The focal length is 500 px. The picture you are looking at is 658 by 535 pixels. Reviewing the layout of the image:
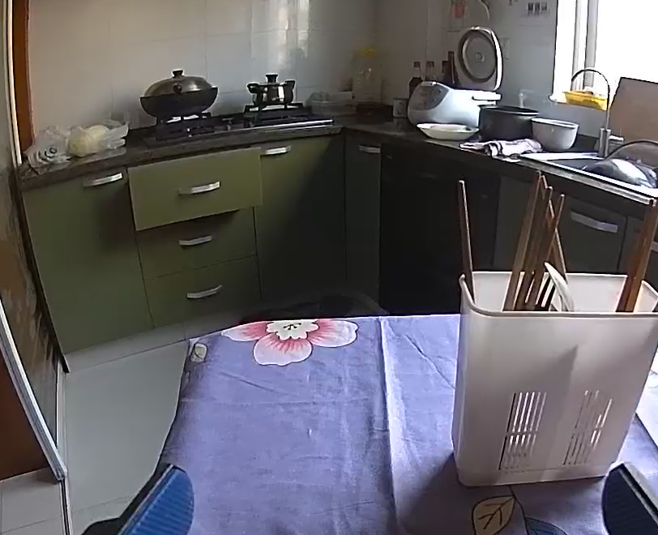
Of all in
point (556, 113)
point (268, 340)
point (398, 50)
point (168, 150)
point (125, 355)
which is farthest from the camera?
point (398, 50)

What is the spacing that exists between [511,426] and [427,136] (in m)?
1.427

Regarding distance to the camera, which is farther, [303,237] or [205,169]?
[303,237]

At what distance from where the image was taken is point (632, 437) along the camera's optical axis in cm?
37.9

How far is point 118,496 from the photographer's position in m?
1.245

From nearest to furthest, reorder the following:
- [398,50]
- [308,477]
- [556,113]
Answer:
[308,477], [556,113], [398,50]

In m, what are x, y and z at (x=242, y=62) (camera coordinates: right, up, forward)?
(-0.437, 0.998, 2.256)

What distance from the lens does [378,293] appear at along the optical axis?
204.2 cm

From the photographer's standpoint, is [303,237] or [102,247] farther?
[303,237]

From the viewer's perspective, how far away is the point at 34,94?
1867mm

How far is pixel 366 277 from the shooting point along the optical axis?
2104 millimetres

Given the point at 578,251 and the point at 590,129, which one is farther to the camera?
the point at 590,129

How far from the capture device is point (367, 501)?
34.7 centimetres

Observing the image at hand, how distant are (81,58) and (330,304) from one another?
1.623 meters

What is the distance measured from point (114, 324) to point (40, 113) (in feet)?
3.384

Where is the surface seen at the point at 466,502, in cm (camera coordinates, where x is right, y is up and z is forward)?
(10.1, -17.7, 33.6)

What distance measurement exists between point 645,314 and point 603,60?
1735 millimetres

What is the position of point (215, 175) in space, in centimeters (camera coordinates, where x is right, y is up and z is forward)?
(-41.1, 33.4, 174.4)

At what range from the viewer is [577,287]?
336mm

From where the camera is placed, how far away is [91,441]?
1.465 meters

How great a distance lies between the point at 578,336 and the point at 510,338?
0.046 meters

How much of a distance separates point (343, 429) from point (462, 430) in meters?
0.129

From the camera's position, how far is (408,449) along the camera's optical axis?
39.8cm
